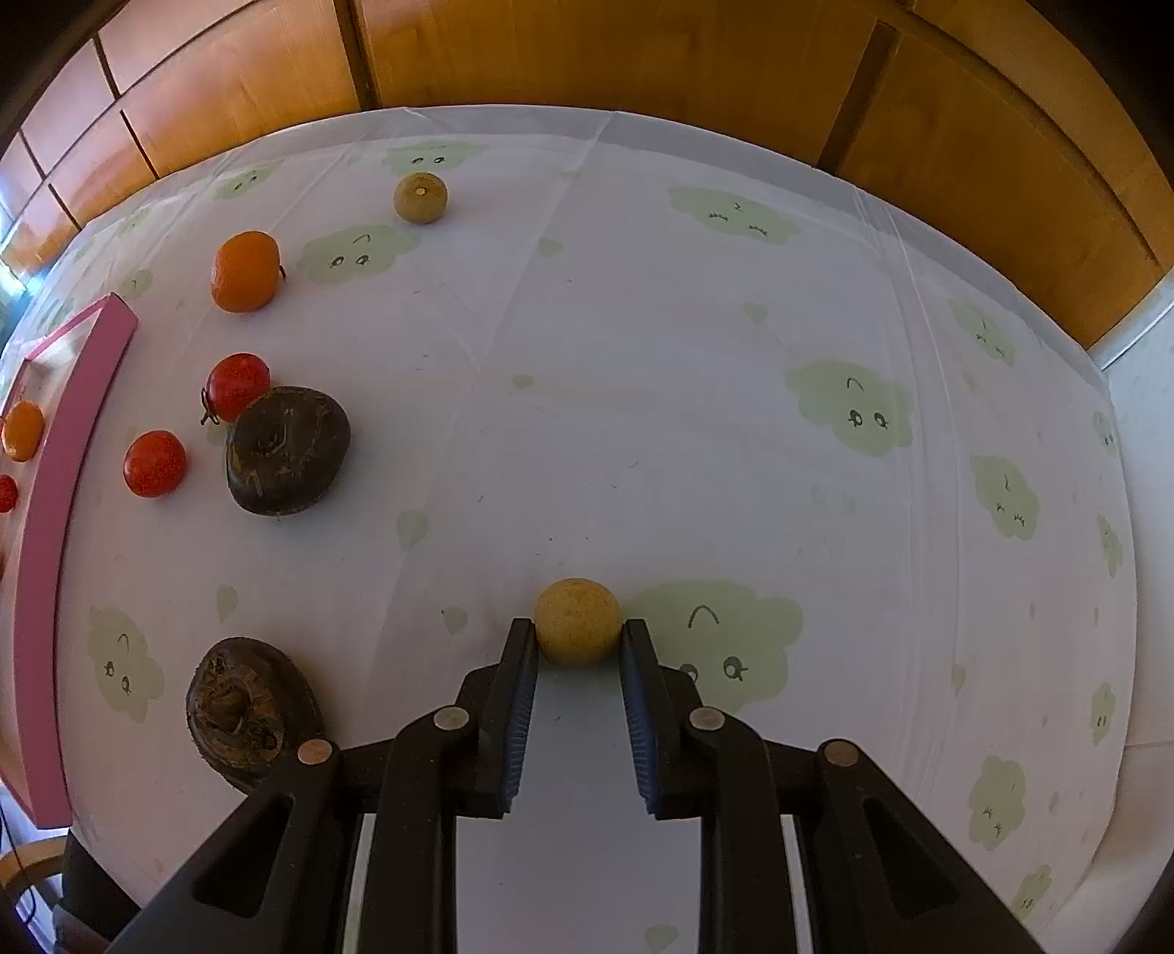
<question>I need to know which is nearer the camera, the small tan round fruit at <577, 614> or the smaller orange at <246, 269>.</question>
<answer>small tan round fruit</answer>
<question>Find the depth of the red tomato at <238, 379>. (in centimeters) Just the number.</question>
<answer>12.6</answer>
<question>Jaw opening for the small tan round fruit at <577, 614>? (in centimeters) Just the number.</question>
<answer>2.2</answer>
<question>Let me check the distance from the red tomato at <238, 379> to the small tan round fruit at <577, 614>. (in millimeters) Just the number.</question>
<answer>145</answer>
